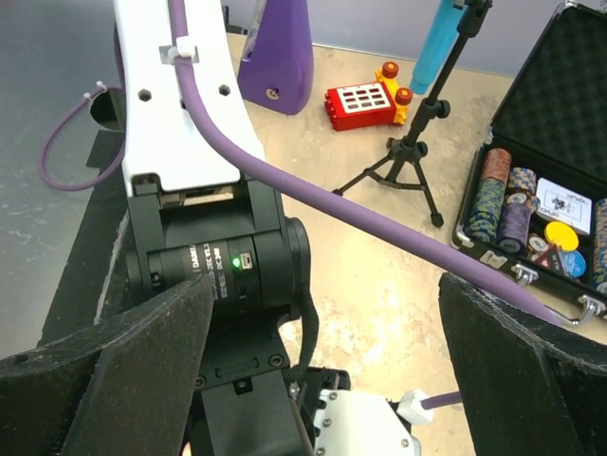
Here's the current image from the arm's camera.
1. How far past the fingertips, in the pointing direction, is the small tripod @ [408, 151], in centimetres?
35.9
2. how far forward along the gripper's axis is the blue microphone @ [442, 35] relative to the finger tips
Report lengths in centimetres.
41.9
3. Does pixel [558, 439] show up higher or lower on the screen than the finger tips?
lower
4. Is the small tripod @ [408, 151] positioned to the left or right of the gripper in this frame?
right
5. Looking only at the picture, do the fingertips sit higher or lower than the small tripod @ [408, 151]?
lower
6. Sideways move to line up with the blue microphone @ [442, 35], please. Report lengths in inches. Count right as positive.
5.4
